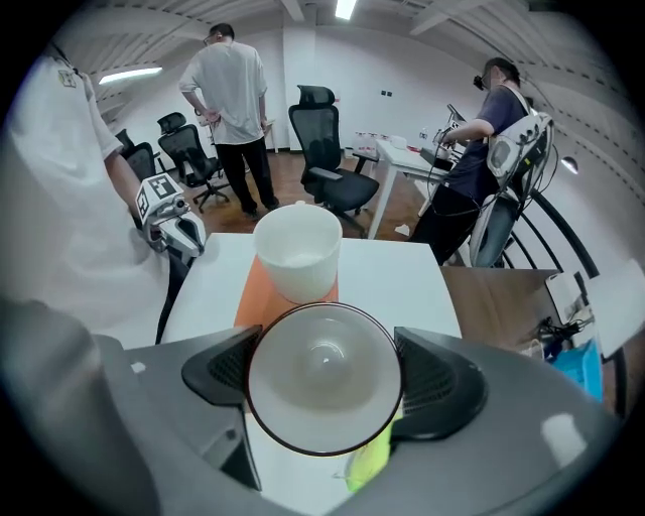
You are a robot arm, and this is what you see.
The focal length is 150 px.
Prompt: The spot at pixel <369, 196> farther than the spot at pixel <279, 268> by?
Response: The spot at pixel <369, 196> is farther from the camera than the spot at pixel <279, 268> by 1007 millimetres.

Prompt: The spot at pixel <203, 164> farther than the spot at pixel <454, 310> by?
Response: The spot at pixel <203, 164> is farther from the camera than the spot at pixel <454, 310> by 1117 millimetres.

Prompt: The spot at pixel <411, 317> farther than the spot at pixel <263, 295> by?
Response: The spot at pixel <411, 317> is farther from the camera than the spot at pixel <263, 295> by 45 millimetres.

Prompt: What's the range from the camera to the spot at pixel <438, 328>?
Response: The depth of the spot at pixel <438, 328> is 237 millimetres.

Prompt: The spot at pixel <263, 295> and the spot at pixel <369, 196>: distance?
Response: The distance from the spot at pixel <263, 295> to the spot at pixel <369, 196> is 1164 millimetres.

